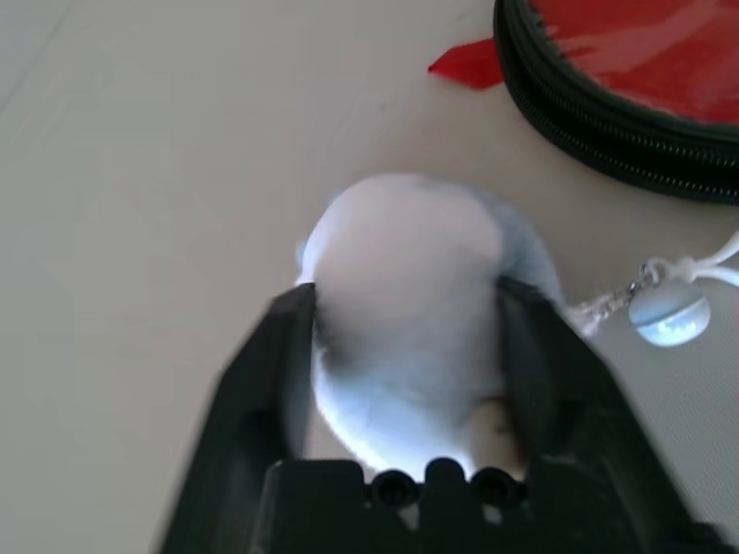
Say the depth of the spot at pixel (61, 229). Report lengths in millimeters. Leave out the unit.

252

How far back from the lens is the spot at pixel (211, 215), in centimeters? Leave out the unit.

22.1

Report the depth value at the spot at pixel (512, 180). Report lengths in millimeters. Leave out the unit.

178

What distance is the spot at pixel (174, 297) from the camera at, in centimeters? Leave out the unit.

20.8

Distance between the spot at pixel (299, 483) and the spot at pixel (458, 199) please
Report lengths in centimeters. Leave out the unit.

9.8

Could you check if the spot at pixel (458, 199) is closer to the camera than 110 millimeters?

no

